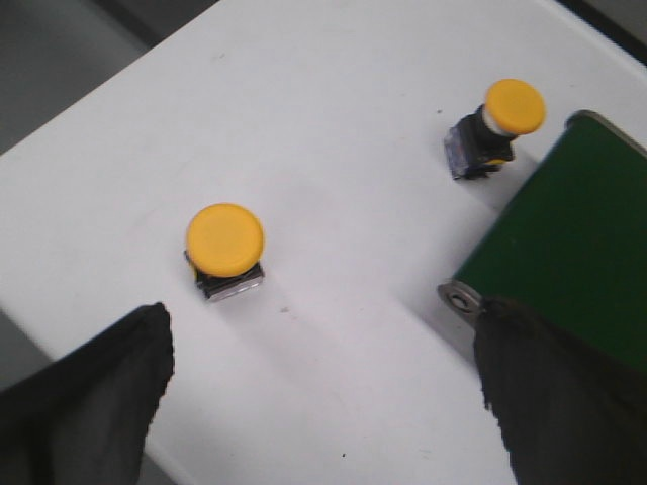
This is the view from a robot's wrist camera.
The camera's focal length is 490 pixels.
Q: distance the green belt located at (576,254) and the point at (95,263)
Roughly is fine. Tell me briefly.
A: About 280 millimeters apart.
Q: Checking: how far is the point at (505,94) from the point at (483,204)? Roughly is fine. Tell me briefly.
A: Just about 85 millimeters.
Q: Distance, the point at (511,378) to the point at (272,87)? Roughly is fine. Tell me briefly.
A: Close to 307 millimeters.
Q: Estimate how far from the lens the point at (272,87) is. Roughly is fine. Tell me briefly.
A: Around 366 millimeters.
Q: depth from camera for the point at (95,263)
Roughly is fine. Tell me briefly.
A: Roughly 300 millimeters.
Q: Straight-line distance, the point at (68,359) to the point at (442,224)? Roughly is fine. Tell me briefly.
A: Around 294 millimeters.
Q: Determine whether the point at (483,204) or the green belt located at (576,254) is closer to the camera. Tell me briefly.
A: The green belt located at (576,254) is closest.
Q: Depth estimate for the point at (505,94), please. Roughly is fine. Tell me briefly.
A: The camera is 306 millimeters from the point at (505,94).
